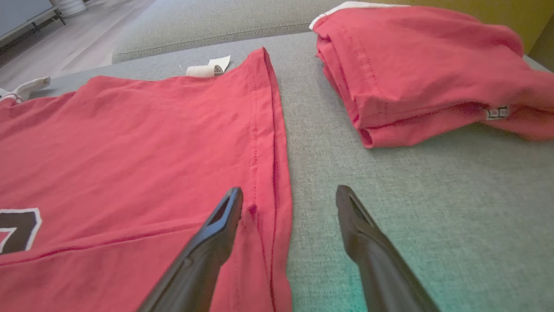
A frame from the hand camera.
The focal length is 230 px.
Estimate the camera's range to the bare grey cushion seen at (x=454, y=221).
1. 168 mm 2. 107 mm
2
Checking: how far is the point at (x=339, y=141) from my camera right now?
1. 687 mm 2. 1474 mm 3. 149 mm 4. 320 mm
3
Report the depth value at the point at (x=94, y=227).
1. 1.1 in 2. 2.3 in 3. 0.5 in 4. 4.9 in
4
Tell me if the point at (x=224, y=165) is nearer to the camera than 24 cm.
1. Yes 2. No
1
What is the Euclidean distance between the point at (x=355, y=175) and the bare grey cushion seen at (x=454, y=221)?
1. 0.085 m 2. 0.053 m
2
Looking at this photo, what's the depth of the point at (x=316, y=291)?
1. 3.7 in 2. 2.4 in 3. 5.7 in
1
